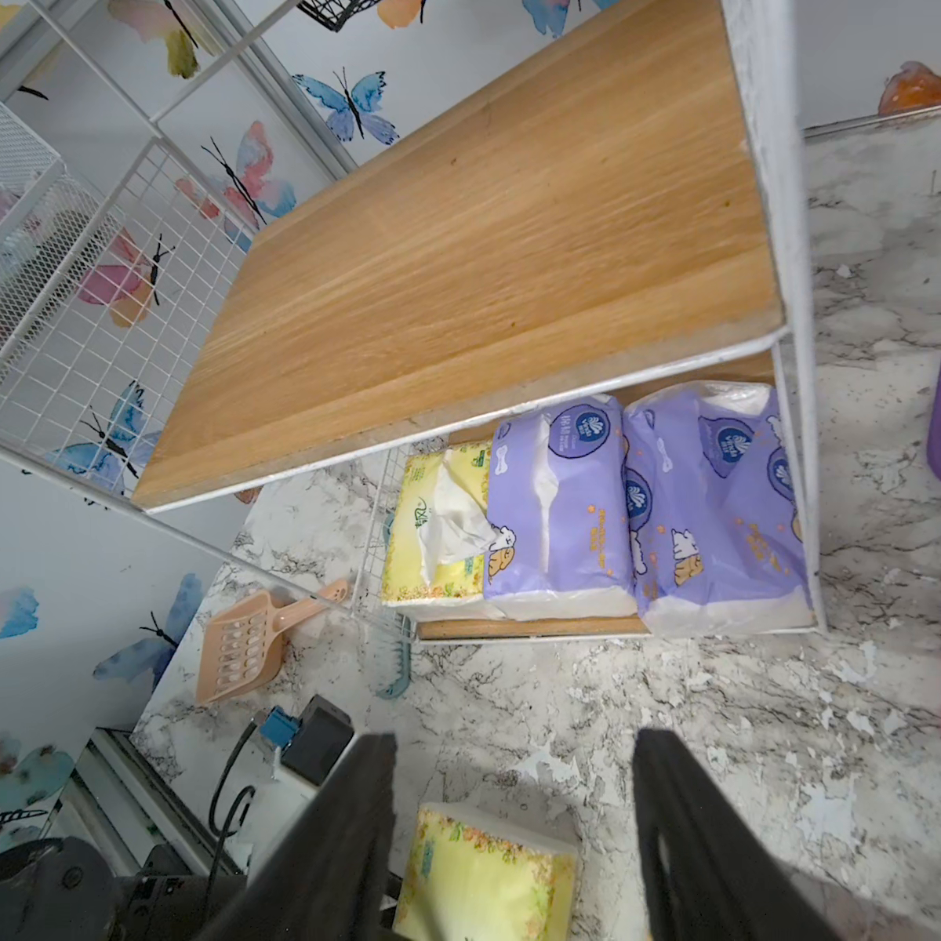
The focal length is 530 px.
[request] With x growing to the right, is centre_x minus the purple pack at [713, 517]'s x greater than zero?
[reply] no
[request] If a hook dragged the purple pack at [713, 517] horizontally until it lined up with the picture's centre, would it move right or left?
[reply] left
